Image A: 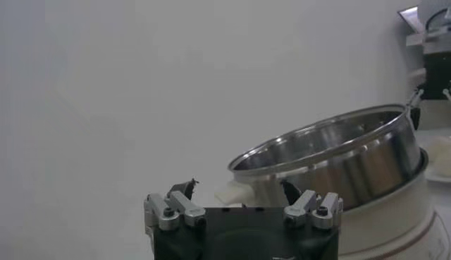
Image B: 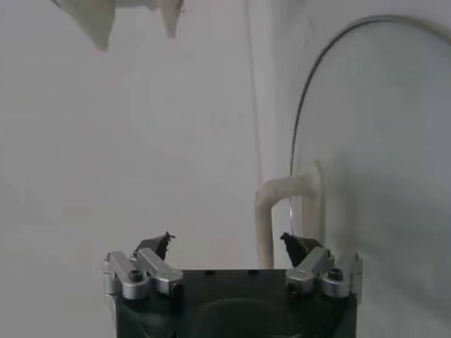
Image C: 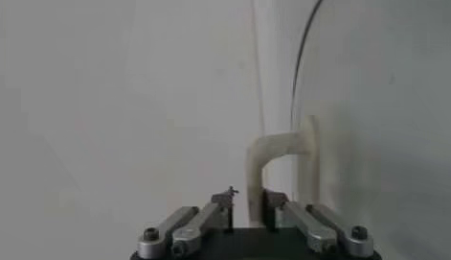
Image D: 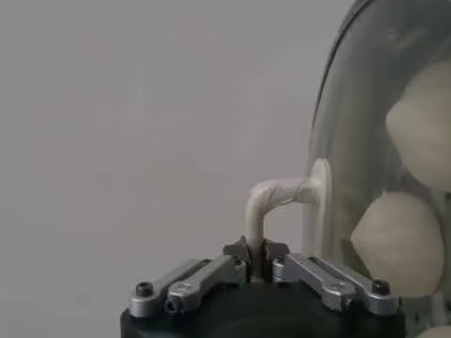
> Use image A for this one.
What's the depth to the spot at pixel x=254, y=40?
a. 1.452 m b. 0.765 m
b
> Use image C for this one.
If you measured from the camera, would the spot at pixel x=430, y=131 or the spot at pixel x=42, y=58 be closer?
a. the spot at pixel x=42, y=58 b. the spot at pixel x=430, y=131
b
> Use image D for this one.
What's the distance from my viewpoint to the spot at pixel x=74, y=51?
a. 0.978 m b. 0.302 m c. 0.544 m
c
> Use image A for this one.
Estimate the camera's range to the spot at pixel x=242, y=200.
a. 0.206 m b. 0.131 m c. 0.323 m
c
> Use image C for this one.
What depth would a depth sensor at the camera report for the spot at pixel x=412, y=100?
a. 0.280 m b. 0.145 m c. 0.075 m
b
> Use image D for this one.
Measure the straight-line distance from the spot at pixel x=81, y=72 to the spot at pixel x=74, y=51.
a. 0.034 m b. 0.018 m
a
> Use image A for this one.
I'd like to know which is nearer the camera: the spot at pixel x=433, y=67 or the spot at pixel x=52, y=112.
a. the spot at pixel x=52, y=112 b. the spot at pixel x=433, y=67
b
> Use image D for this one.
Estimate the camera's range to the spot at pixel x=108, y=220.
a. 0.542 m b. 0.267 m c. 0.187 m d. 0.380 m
a
